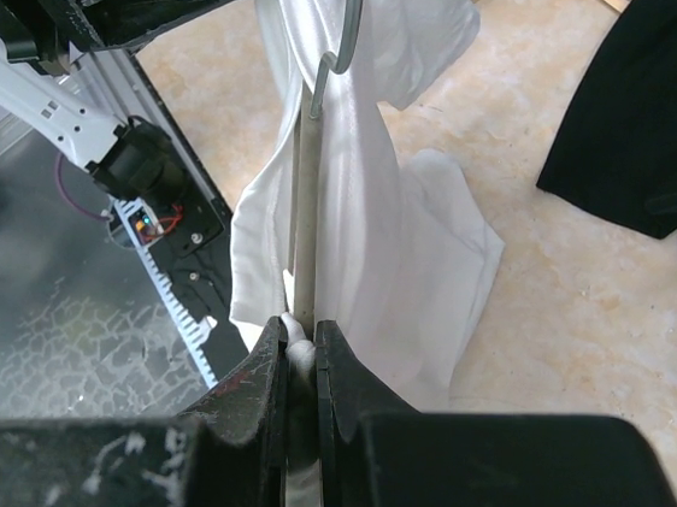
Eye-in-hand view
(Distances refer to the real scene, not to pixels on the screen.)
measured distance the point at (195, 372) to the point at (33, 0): 47.8cm.
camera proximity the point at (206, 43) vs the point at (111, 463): The point at (111, 463).
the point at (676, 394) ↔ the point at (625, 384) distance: 4.2cm.
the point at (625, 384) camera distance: 46.4cm.
